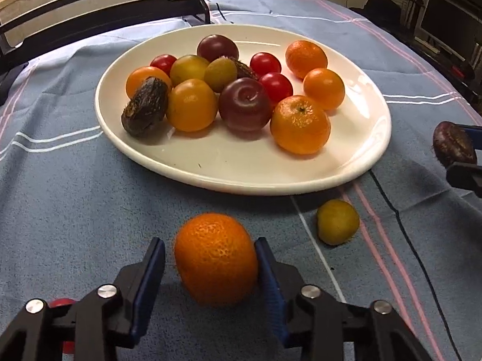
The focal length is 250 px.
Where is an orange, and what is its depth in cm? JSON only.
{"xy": [216, 258], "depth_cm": 9.7}
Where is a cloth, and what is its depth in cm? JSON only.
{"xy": [29, 225], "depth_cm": 14.2}
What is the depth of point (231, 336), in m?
0.106
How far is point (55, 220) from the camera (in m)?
0.146
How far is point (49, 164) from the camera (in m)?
0.177
